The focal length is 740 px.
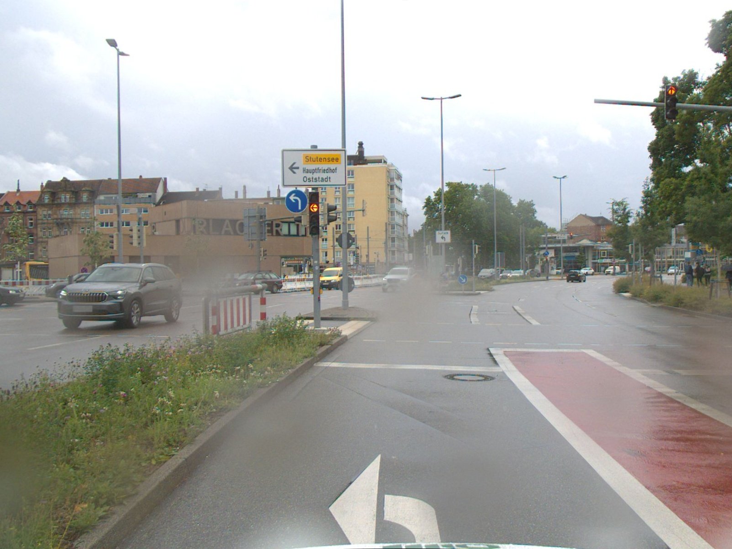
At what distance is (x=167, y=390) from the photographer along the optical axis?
7.41 meters

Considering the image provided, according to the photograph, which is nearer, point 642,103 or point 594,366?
point 594,366

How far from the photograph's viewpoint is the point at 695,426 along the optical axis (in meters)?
7.28

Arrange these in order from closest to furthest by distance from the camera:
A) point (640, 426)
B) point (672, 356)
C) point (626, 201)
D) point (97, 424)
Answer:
point (97, 424)
point (640, 426)
point (672, 356)
point (626, 201)

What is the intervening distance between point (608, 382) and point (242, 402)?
531 cm

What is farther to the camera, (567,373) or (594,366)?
(594,366)

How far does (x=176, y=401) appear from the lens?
710 cm

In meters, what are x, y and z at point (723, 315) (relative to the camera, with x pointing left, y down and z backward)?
(-11.81, 1.30, -23.90)

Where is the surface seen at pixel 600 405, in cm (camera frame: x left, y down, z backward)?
(-272, 145, -844)

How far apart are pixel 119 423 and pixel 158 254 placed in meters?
60.0

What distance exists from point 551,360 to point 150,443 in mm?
8242

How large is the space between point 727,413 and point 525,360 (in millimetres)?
4989

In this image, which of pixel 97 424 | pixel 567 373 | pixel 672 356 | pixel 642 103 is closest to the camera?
pixel 97 424

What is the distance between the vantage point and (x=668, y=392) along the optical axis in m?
9.39

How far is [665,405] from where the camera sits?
8412 mm

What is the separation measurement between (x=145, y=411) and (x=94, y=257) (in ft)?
168

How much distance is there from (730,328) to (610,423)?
14.5 meters

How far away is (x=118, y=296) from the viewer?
19.2 meters

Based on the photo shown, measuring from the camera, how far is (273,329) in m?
13.2

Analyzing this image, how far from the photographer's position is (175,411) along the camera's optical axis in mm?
6963

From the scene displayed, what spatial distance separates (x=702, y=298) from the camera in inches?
1106

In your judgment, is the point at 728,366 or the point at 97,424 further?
the point at 728,366

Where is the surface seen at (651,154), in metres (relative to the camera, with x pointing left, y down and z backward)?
(-22.76, -9.09, -57.79)
